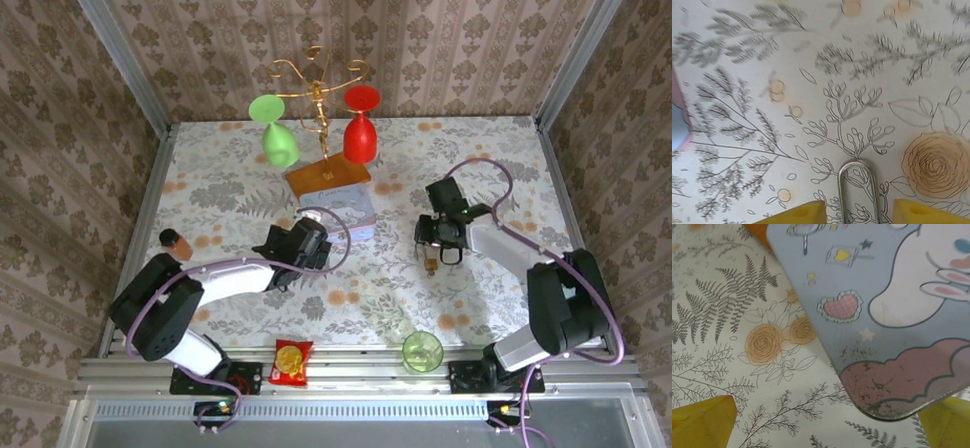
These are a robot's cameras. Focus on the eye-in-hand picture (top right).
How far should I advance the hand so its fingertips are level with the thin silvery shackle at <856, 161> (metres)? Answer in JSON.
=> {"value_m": 0.05}
